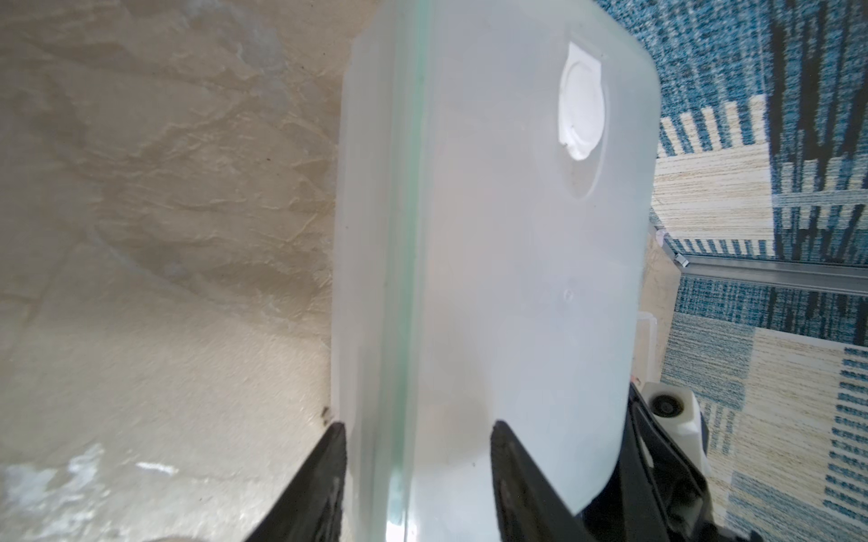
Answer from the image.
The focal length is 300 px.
Please report the left/right offset of the translucent rectangular plastic tub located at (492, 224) from the gripper.
a: 0.02 meters to the left b: 0.02 meters to the right
=> b: 0.02 meters to the right
What is the forward (approach-axis) distance from the jaw tips to the translucent rectangular plastic tub? A rough figure will do.
=> 0.03 meters.
